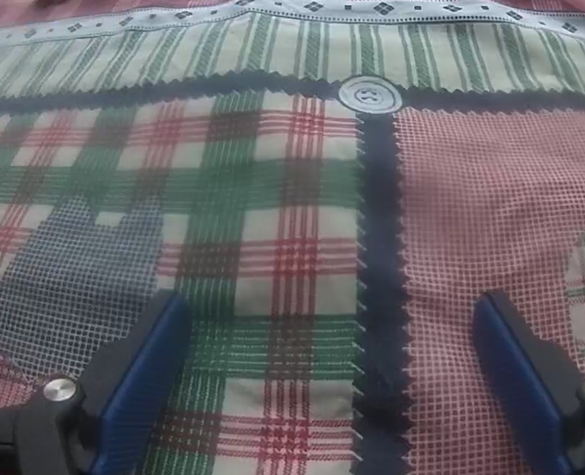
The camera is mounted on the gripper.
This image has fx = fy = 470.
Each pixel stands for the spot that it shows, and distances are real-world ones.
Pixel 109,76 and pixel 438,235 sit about 14.9 cm from each other.
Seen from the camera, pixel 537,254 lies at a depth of 12.1 cm.
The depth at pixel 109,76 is 18.2 cm.
